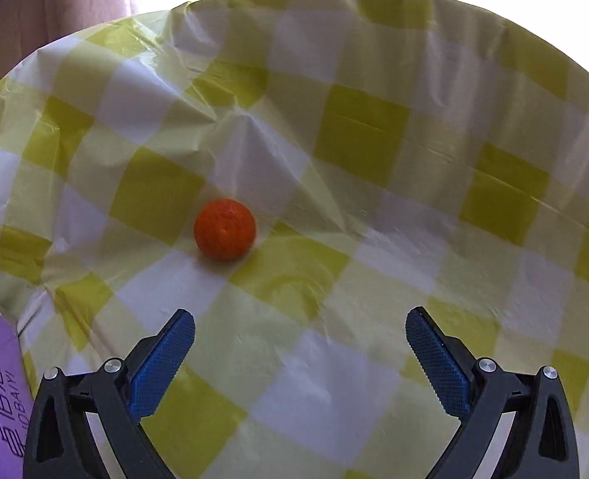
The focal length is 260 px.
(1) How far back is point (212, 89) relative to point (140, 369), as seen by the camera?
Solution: ~3.9 inches.
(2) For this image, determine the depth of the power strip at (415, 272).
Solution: The camera can't see the power strip from here.
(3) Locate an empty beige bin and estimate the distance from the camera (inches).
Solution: This photo doesn't show any empty beige bin.
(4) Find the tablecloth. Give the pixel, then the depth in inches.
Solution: (382, 138), 6.0 inches
